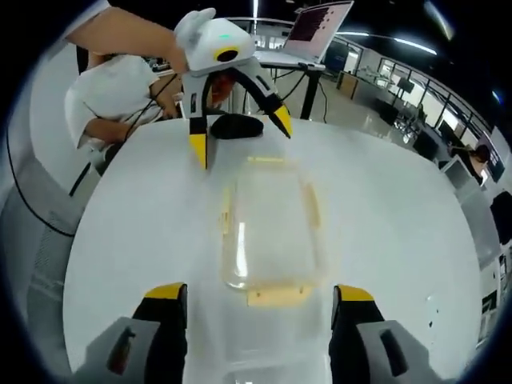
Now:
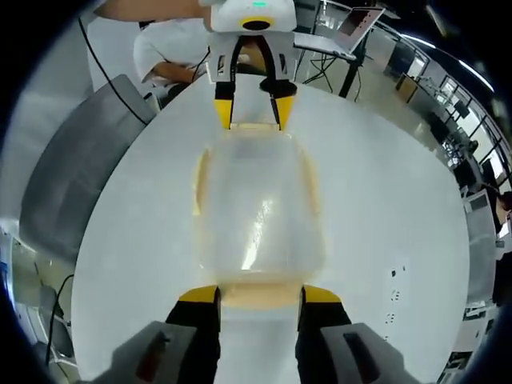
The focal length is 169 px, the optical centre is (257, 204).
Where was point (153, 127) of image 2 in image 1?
[81, 237]
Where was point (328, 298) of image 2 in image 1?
on the gripper
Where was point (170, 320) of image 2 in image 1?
on the gripper
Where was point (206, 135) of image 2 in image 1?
[148, 253]
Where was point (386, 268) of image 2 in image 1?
[424, 324]
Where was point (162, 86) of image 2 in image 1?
[97, 150]
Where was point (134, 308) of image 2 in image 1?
out of view
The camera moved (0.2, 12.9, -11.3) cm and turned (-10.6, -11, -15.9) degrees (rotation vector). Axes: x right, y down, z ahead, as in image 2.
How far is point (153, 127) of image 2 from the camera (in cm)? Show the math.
Same point in image 1: (81, 237)
Lens distortion: too large to triangulate
Depth ≈ 31.5 cm
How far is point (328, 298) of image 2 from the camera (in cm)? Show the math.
Same point in image 1: it moves with the camera, so can't triangulate
Depth ≈ 9.0 cm
